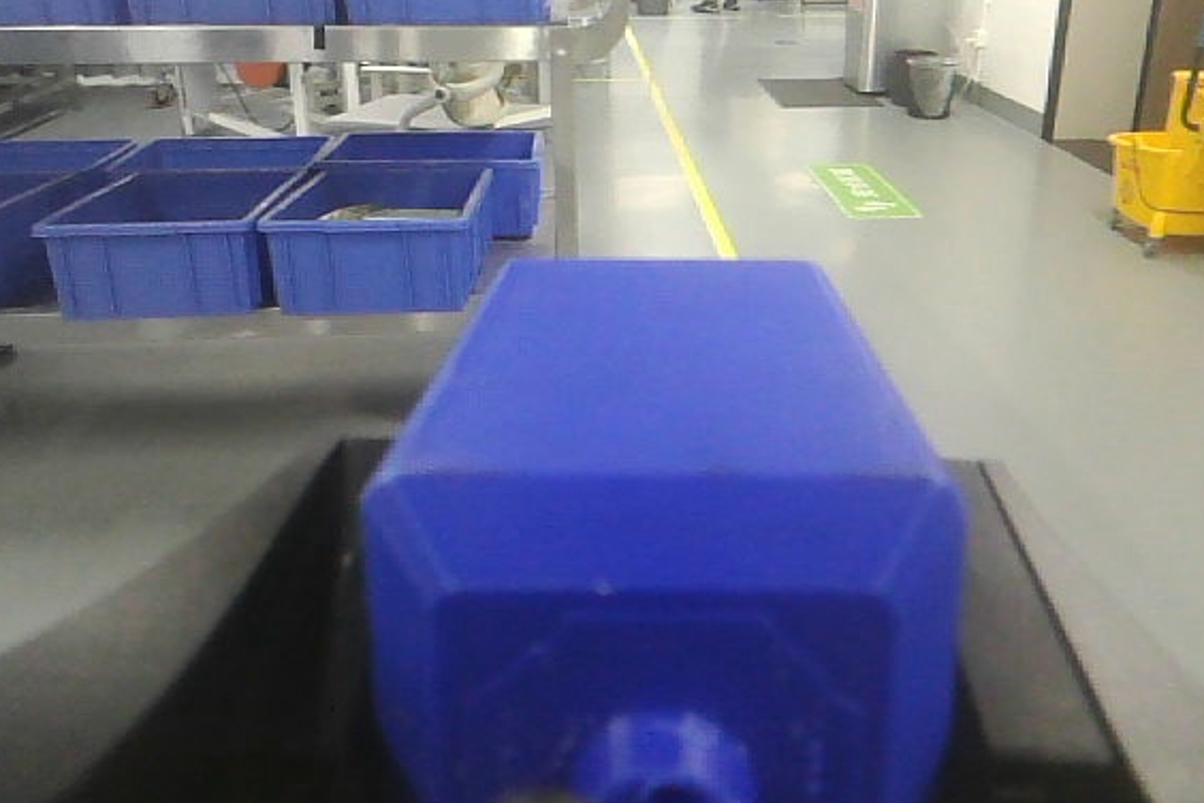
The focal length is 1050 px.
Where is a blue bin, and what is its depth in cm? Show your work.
Pixel: (662, 515)
Endpoints: (368, 556), (961, 556)
Apparent size = 961 − 368 = 593 px
Actual size ≈ 4.3 cm
Depth = focal length × actual size / apparent size = 1050 × 4.3 / 593 = 7.6 cm
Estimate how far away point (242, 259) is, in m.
1.660
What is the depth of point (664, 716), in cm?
7.1
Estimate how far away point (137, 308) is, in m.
1.727
